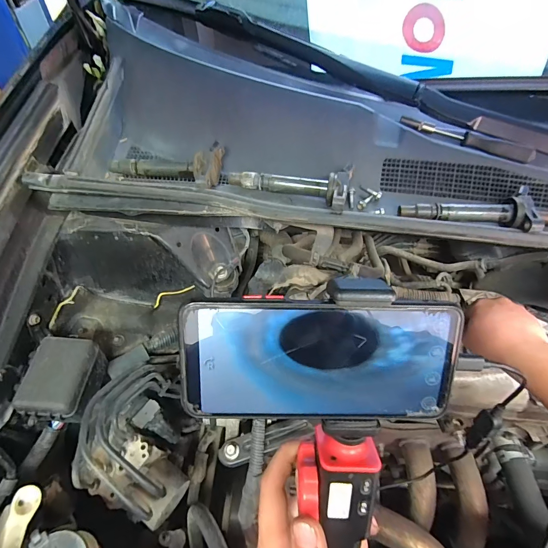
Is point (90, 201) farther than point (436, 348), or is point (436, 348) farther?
point (90, 201)

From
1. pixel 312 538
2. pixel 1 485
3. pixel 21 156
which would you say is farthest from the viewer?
pixel 21 156

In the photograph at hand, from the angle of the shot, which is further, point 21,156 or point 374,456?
point 21,156

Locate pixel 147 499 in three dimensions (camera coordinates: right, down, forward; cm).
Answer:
(-17.3, 30.9, 45.3)

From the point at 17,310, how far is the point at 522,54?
5.199 feet

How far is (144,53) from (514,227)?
0.618 metres

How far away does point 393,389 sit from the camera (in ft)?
0.646

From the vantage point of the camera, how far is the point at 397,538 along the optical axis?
0.473 metres

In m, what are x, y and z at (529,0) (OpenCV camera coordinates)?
(0.849, -0.908, 1.098)

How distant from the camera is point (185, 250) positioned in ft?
1.780

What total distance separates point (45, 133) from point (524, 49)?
4.785ft

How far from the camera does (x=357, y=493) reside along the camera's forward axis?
0.201 metres

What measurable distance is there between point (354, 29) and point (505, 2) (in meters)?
0.498

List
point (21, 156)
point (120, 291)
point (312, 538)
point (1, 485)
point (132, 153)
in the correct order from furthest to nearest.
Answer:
1. point (120, 291)
2. point (132, 153)
3. point (21, 156)
4. point (1, 485)
5. point (312, 538)

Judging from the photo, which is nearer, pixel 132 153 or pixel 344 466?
pixel 344 466

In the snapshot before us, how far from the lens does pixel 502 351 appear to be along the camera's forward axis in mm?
386

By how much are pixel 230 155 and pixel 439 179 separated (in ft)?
0.976

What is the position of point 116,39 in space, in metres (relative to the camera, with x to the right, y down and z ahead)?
(-0.274, -0.408, 0.574)

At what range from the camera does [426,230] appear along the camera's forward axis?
1.376 ft

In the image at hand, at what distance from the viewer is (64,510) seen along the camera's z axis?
43.8cm

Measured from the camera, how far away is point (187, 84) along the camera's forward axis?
0.513m

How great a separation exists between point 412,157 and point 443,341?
1.162 feet

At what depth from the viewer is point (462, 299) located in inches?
25.40
